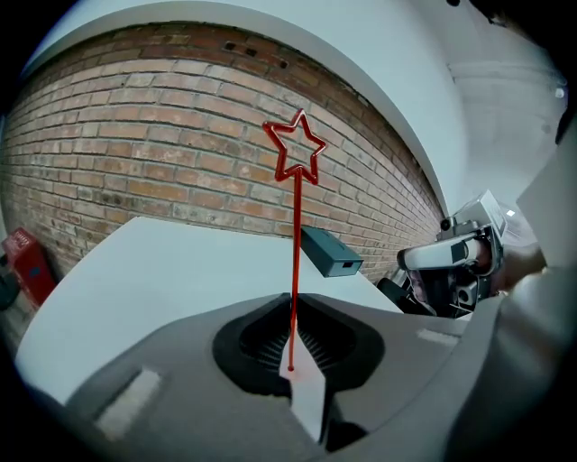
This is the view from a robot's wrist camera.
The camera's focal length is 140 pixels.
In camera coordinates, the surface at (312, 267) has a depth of 42.3 centimetres.
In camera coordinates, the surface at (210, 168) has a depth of 36.8 centimetres.
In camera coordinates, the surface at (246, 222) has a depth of 48.2 centimetres.
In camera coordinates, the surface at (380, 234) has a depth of 84.3 centimetres.
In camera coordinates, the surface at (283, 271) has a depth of 36.7 centimetres.
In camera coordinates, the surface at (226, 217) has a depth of 44.9 centimetres.
